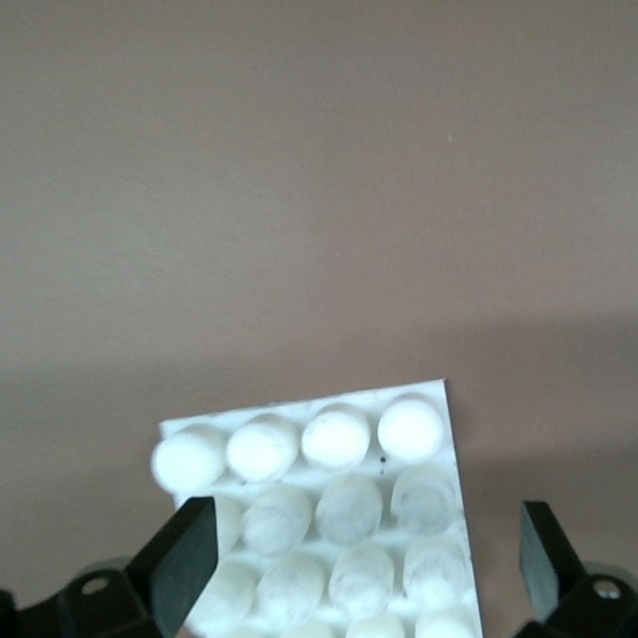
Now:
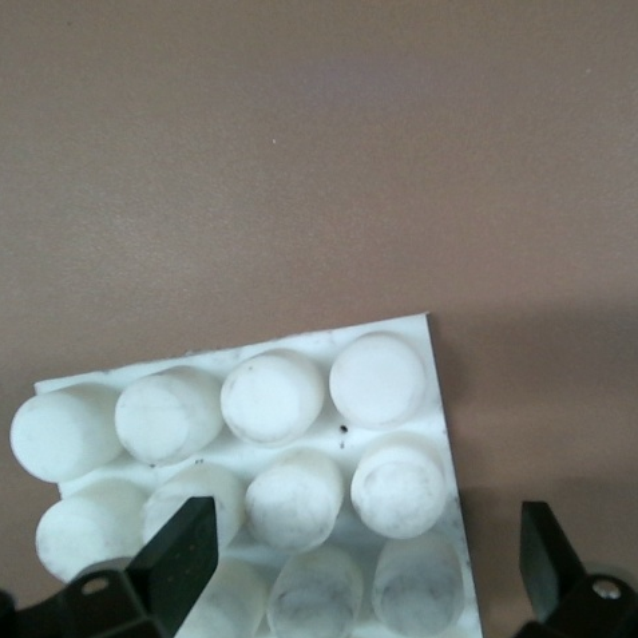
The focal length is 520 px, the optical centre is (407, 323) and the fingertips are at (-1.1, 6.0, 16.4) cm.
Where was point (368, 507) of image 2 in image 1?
[403, 517]
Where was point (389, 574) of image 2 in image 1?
[415, 563]
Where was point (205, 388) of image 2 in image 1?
[289, 432]
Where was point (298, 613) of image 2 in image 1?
[352, 590]
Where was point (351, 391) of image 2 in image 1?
[392, 436]
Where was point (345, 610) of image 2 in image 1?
[384, 589]
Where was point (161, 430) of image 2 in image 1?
[260, 461]
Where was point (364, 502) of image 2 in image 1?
[400, 513]
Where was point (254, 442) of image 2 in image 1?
[325, 470]
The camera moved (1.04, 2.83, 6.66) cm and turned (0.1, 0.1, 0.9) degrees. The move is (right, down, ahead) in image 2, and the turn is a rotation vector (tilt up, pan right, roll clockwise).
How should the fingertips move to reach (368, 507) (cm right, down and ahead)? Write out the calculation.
In image 1: (403, 517)
Lens distortion: small
Without the rotation = (403, 517) rotated by (-0.1, -0.1, -0.9) degrees = (405, 518)
Disparity in x = 405 − 368 = 37 px
Pixels from centre = 405 − 407 = -2 px
Depth = (focal length × move right − pixels from centre × move ahead) ÷ disparity = (520 × 1.04 − (-2) × 6.66) ÷ 37 = (540.8 − (-13.32)) ÷ 37 = 554.12 ÷ 37 = 15.0 cm
Right of the camera = (x − centre x) × depth ÷ focal length = (368 − 407) × 15.0 ÷ 520 = -1.1 cm
Down from the camera = (y − centre y) × depth ÷ focal length = (507 − 323) × 15.0 ÷ 520 = 5.3 cm
Offset = (right, down, depth) − fingertips = (-1.1, 5.3, 15.0) − (-1.1, 6.0, 16.4) = (0.0, -0.7, -1.4) cm
Between the fingers? yes
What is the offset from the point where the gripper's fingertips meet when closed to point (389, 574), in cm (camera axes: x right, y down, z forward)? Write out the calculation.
In image 1: (415, 563)
Lens distortion: small
Without the rotation = (415, 563) rotated by (-0.1, -0.1, -0.9) degrees = (418, 564)
Disparity in x = 418 − 389 = 29 px
Pixels from centre = 418 − 407 = 11 px
Depth = (focal length × move right − pixels from centre × move ahead) ÷ disparity = (520 × 1.04 − 11 × 6.66) ÷ 29 = (540.8 − 73.26) ÷ 29 = 467.54 ÷ 29 = 16.1 cm
Right of the camera = (x − centre x) × depth ÷ focal length = (389 − 407) × 16.1 ÷ 520 = -0.6 cm
Down from the camera = (y − centre y) × depth ÷ focal length = (574 − 323) × 16.1 ÷ 520 = 7.8 cm
Offset = (right, down, depth) − fingertips = (-0.6, 7.8, 16.1) − (-1.1, 6.0, 16.4) = (0.5, 1.8, -0.3) cm
Between the fingers? no
